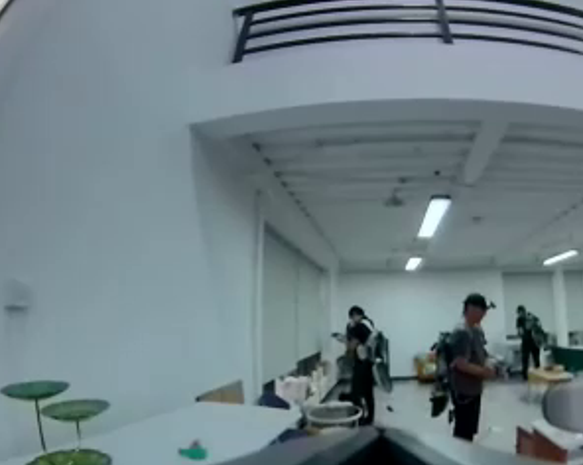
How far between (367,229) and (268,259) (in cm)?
165.6

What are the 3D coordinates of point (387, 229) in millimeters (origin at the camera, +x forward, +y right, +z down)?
(4306, 1412, -70)

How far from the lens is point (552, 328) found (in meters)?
4.065

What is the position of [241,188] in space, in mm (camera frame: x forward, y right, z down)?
(2681, -439, -387)

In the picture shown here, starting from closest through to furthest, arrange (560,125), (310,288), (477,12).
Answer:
(560,125), (477,12), (310,288)

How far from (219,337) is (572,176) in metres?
3.642

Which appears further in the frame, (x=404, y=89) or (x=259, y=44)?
(x=259, y=44)

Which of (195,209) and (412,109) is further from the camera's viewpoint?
(195,209)

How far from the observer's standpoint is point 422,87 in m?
1.530

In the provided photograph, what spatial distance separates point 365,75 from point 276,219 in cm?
225.4

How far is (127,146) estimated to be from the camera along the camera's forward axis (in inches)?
56.09

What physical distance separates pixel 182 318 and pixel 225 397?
724 millimetres

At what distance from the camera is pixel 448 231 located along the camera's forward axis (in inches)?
162.33

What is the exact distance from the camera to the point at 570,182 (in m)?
2.319

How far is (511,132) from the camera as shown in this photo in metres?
1.939

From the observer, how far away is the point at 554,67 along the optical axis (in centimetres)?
134.1

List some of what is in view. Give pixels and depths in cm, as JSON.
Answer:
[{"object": "table", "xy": [117, 452], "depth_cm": 78.1}]

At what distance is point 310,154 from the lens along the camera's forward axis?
272.9cm
